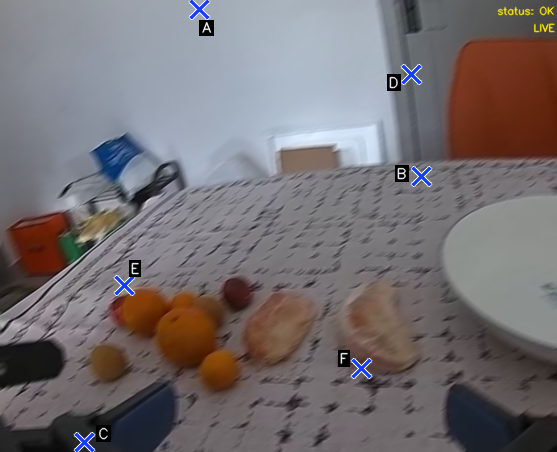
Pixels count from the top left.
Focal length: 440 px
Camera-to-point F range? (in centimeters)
around 25.6 cm

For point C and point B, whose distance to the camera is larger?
point B

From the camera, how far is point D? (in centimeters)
around 163.6 cm

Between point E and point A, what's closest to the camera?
point E

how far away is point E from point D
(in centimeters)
around 154.0 cm

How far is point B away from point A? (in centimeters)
around 159.6 cm

